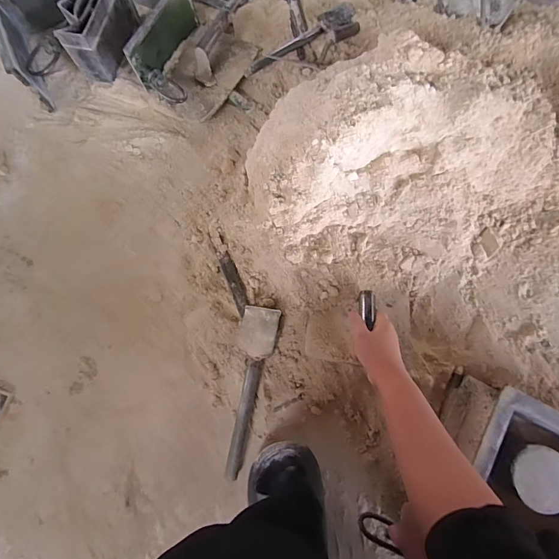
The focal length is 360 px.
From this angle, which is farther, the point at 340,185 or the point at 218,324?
the point at 218,324

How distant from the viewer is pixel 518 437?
1.766ft

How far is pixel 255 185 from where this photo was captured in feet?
1.890

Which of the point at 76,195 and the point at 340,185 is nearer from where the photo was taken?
the point at 340,185

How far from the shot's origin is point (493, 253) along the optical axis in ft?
2.072

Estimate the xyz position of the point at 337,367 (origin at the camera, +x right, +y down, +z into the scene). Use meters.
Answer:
(0.090, 0.135, 0.562)

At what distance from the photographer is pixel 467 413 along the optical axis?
1.822 feet

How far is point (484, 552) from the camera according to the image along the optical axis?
0.309 m

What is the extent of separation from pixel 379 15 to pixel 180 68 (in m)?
0.424

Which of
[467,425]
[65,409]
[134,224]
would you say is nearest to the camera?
[467,425]

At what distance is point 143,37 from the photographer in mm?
605

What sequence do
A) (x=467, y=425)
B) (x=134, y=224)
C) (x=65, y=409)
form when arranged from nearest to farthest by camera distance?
1. (x=467, y=425)
2. (x=65, y=409)
3. (x=134, y=224)

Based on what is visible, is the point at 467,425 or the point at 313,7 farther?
the point at 313,7

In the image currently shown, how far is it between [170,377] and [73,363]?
0.168 metres

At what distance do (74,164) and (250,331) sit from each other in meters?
0.486

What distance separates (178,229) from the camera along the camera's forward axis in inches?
25.98

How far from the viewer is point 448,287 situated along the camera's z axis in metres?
0.612

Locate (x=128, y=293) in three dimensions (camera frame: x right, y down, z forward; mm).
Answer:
(-273, 23, 645)

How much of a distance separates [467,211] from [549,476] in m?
0.390

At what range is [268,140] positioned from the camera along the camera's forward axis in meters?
0.556

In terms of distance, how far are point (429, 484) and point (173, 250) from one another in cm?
51.5

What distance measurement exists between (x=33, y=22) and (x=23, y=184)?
1.219 ft

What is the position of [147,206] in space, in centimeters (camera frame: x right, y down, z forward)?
(-25.3, -14.0, 67.4)
